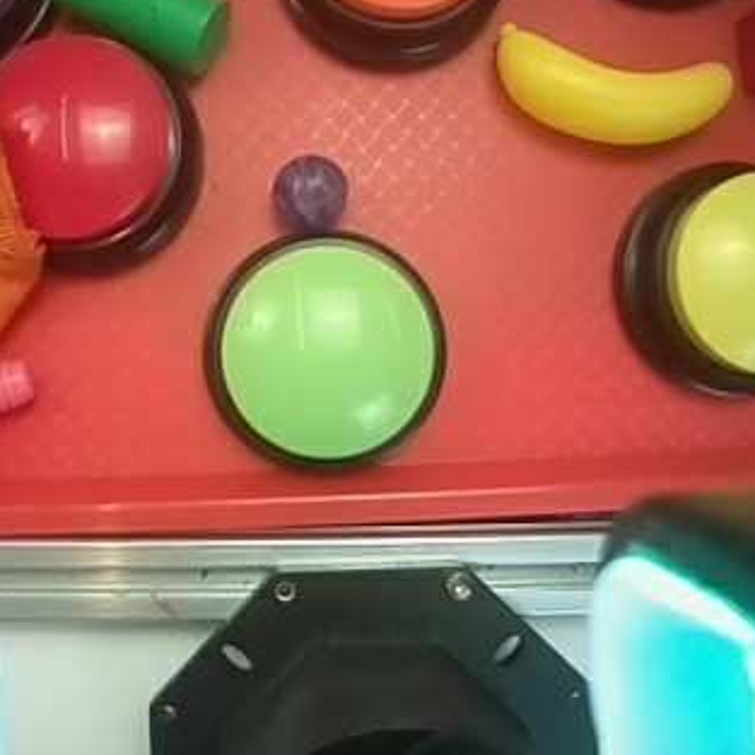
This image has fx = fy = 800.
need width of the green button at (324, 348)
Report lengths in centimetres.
8.1 cm
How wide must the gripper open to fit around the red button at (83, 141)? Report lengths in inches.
2.3 in
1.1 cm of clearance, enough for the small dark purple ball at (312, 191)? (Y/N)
N
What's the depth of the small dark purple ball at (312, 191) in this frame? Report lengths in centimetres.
27.5 cm
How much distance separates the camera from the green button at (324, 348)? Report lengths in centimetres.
26.6 cm
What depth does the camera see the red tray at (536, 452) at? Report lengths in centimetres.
29.6 cm
